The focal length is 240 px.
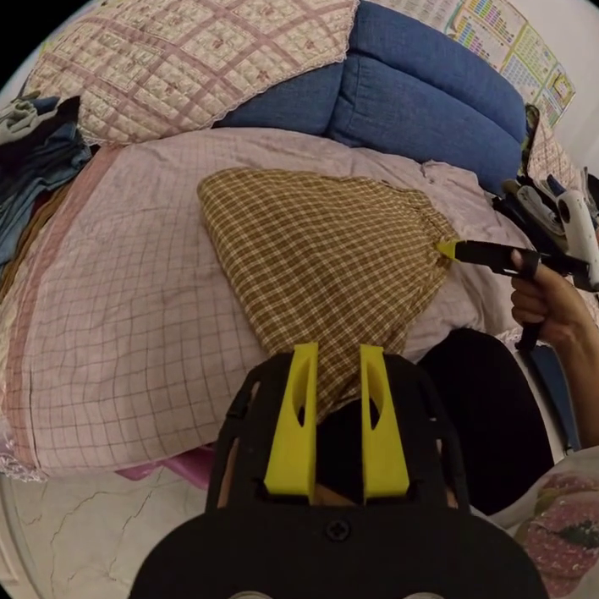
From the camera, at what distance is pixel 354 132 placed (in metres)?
0.930

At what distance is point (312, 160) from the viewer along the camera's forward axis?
74.0cm

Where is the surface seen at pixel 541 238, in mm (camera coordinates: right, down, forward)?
(1129, -377, 762)

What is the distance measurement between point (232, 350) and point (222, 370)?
2.7 centimetres

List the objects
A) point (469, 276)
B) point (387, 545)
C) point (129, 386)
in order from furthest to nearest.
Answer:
point (469, 276), point (129, 386), point (387, 545)

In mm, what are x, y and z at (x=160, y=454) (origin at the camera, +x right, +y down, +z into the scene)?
(-177, 171, 222)

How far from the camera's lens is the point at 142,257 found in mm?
367

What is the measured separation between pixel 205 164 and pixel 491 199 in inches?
57.55

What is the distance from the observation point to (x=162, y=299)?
1.042 ft

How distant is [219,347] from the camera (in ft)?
0.959

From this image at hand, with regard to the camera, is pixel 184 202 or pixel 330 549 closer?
pixel 330 549

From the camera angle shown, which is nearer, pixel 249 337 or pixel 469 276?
pixel 249 337

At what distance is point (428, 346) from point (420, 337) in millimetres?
28

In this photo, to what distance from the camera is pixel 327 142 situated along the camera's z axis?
0.925 meters

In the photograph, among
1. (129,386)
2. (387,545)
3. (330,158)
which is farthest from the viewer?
(330,158)

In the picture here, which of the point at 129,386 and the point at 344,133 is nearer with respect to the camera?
the point at 129,386

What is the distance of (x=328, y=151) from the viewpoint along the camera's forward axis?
845 mm

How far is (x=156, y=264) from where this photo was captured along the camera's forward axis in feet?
1.168

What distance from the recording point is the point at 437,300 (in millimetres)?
402

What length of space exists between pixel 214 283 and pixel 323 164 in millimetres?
600

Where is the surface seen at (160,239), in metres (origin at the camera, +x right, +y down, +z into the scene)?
(-0.253, -0.117, 0.401)

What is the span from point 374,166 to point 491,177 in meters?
0.966

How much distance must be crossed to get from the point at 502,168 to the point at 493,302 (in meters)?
1.365
